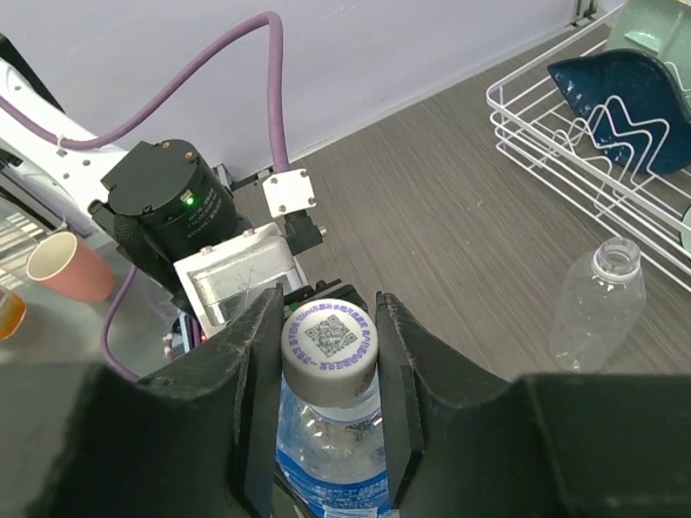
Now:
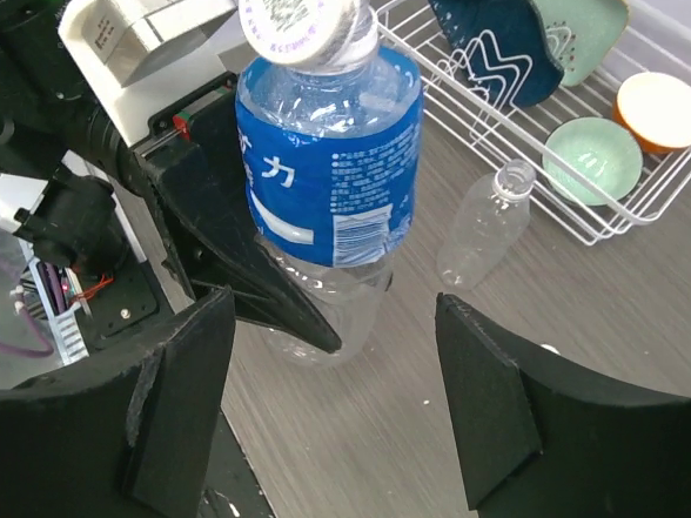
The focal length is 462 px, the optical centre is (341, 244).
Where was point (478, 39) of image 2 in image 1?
[604, 106]
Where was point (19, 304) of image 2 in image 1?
[167, 349]
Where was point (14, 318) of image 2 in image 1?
[163, 359]
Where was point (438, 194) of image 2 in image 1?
[557, 268]
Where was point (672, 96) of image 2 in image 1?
out of view
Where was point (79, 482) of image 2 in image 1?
on the gripper
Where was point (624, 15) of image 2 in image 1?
out of view
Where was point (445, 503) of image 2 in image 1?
out of view
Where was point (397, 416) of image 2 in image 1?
hidden
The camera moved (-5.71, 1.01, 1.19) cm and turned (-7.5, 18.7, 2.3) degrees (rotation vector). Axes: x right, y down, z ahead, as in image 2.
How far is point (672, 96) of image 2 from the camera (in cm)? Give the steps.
Match in image 1: out of view, so can't triangulate
Depth by eye ≈ 59.6 cm
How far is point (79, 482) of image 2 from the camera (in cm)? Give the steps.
Match in image 1: it moves with the camera, so can't triangulate
Depth by eye ≈ 6.3 cm
